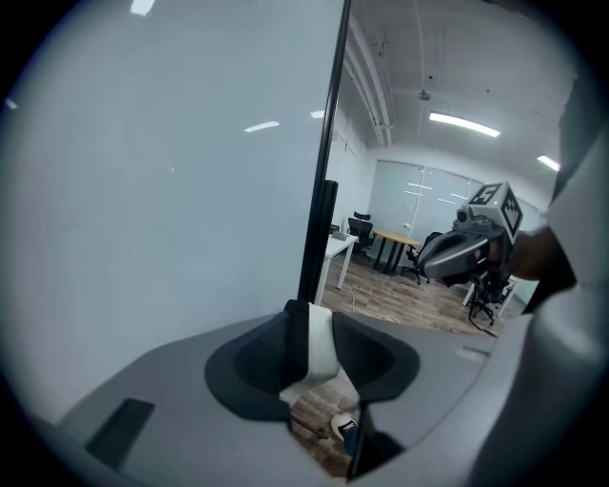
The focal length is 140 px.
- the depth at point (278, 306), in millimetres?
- 169 millimetres
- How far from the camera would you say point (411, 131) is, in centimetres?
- 235.7 centimetres
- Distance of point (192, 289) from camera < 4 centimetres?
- no
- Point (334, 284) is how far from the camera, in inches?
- 80.0 inches
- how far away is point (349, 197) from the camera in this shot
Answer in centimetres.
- 279.1 centimetres
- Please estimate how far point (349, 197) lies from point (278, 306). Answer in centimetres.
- 295.6 centimetres
